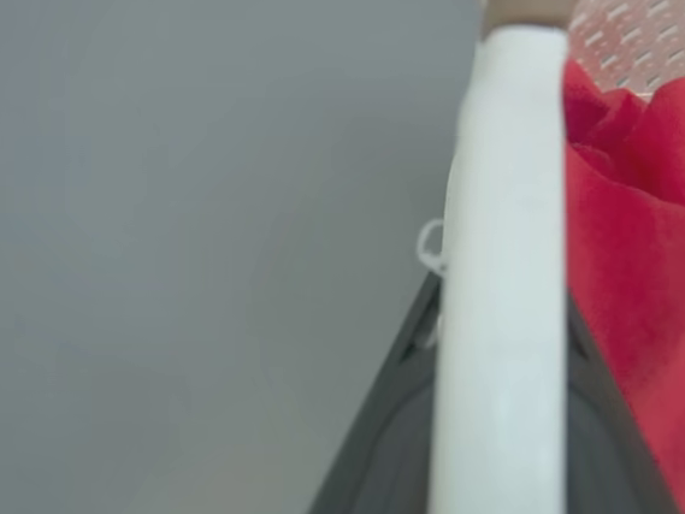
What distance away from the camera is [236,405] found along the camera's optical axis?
236 millimetres

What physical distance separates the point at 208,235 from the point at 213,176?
23 mm

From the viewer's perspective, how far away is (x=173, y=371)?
0.784ft

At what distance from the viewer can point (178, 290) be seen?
0.792 feet

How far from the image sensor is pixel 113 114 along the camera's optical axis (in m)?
0.248

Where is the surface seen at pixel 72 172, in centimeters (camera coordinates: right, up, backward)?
(-9.9, 3.2, -24.7)

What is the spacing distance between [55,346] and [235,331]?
0.064m

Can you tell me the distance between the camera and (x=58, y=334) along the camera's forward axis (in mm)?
242

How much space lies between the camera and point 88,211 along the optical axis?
0.805ft

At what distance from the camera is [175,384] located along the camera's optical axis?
0.782ft

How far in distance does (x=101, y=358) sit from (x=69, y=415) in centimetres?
2.3

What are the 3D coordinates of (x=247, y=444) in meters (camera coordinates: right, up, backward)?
(-0.034, -0.070, -0.235)

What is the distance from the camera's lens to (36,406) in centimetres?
24.0

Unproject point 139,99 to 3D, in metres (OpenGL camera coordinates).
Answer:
(-0.077, 0.061, -0.248)

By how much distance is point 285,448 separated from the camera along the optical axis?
0.233 meters

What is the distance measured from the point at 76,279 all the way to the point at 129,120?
63 mm
